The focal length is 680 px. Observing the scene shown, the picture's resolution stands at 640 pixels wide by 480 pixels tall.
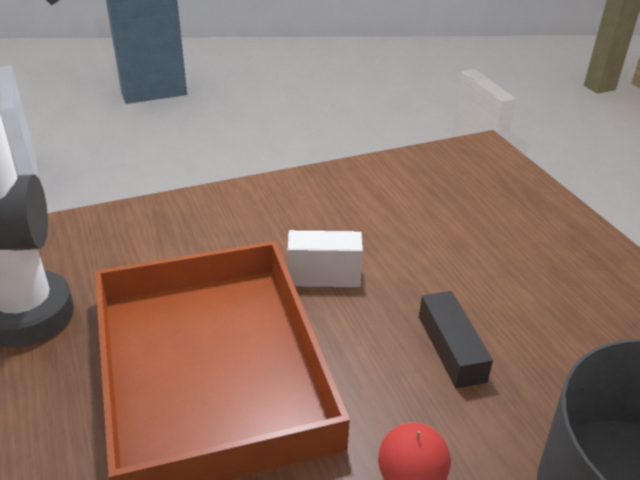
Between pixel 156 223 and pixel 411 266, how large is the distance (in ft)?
1.178

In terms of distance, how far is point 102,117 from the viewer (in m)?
3.134

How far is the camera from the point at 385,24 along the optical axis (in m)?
3.983

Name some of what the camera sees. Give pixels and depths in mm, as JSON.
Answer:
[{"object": "block", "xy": [455, 340], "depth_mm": 734}]

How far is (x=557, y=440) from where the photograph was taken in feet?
1.873

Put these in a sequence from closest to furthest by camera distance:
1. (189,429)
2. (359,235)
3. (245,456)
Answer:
(245,456) → (189,429) → (359,235)

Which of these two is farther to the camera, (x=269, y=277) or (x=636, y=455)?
(x=269, y=277)

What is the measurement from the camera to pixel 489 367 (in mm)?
718

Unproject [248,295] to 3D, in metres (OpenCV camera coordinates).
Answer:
(-0.087, 0.068, 0.833)

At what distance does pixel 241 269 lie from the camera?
0.853m

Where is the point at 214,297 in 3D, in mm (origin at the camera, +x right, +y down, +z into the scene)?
(-128, 70, 829)

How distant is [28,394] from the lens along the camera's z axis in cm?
70.8

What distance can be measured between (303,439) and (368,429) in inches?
3.22

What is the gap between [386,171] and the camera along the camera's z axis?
1078mm

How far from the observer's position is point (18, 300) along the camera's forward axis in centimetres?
74.6

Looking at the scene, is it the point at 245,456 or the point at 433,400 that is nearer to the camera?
the point at 245,456

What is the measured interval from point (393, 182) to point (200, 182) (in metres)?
1.763

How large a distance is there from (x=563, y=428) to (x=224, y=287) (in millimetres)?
439
